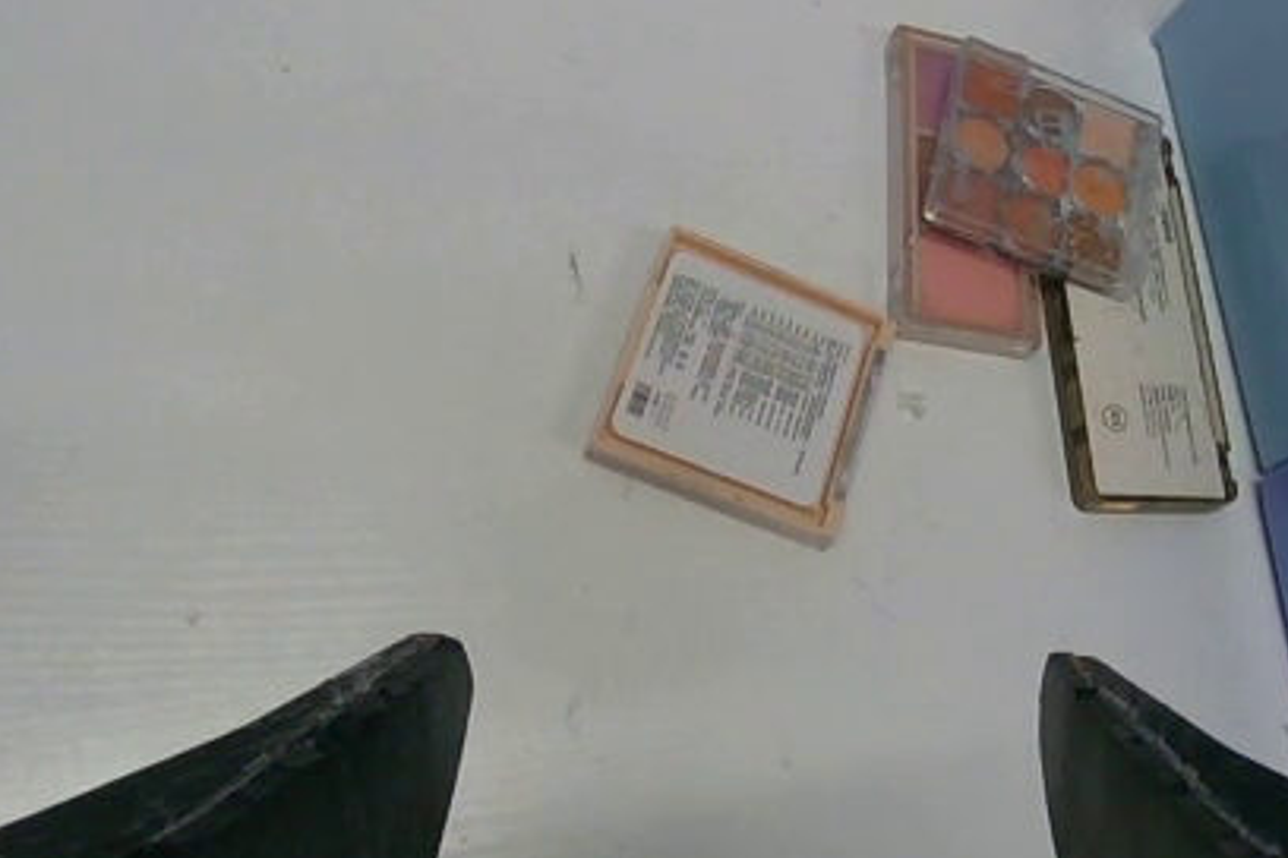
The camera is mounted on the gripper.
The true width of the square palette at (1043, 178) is 2.9 in.
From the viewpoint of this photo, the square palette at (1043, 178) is 14.8 in away.
